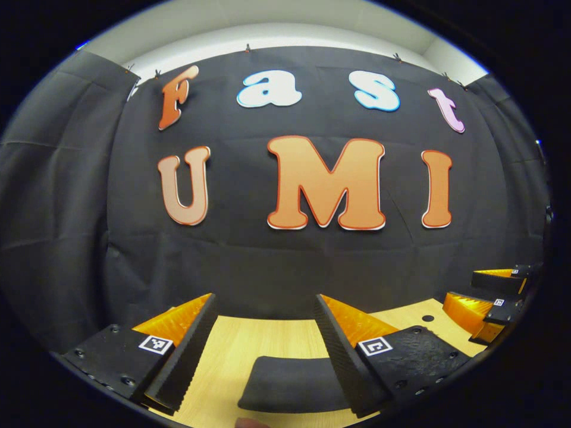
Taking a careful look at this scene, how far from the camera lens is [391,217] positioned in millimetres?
547

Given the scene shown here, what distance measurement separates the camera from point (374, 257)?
559 millimetres

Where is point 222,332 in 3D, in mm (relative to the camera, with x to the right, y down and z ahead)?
(-199, 447, 489)

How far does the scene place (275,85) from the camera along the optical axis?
57.1 cm

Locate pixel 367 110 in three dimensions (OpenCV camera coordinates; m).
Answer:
(0.298, -0.411, 0.536)

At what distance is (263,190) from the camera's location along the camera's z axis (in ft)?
1.91

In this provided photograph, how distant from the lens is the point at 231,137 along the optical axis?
1.952ft

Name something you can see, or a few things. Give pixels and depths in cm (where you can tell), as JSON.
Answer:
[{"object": "wooden table", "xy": [237, 344], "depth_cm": 43.8}, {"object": "folded jeans", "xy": [291, 386]}]

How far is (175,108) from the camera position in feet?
2.08

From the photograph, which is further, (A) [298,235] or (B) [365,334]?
(A) [298,235]

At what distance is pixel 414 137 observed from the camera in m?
0.53

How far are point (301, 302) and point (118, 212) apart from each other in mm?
872

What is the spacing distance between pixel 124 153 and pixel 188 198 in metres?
0.47

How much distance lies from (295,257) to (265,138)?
0.45 meters

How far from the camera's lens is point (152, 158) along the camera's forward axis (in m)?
0.65

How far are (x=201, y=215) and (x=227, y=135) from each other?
33.6cm

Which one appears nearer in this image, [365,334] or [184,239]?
[365,334]
